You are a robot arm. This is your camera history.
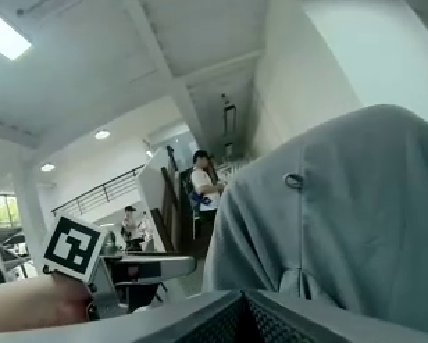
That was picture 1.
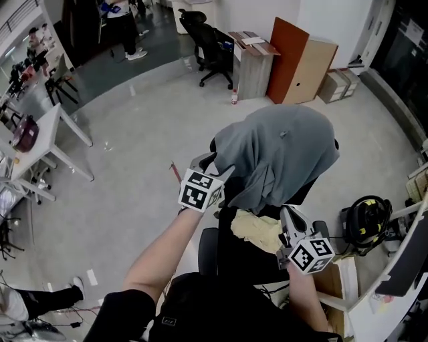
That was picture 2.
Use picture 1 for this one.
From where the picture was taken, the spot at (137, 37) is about 1.92m away.
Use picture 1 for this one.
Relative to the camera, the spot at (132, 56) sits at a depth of 2.12m.
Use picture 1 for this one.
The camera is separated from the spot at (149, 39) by 1.80m.
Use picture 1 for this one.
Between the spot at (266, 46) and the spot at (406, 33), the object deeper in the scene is the spot at (266, 46).
